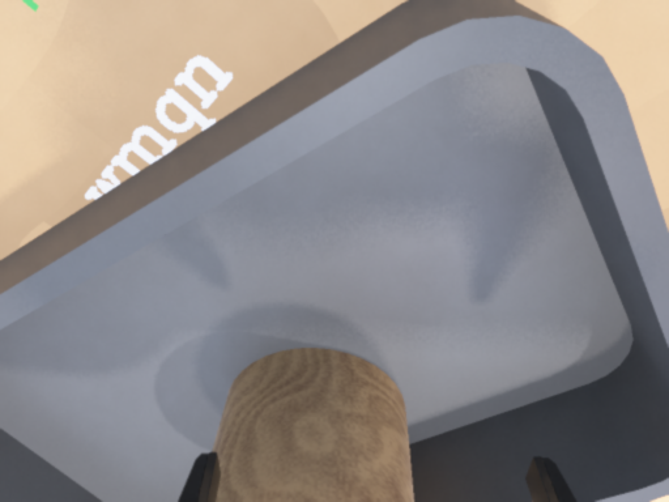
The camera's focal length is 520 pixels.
The tray at [367, 267] appears at a camera distance of 0.132 meters.
The depth of the cylinder at [314, 432] is 0.123 meters.
distance from the tray at [367, 267] to point [238, 365] is roughly 0.051 meters
The distance from the camera to point [424, 165] is 0.116 meters.
Given point [606, 267] and point [326, 114], the farther one from the lens is point [606, 267].
A straight line from point [118, 29] to the cylinder at [314, 432] would be 0.098 meters long.
Straight-line distance, point [424, 165] to point [326, 114]: 0.044 meters.
The offset in depth of point [238, 365] relative to point [369, 199] is 0.031 meters.
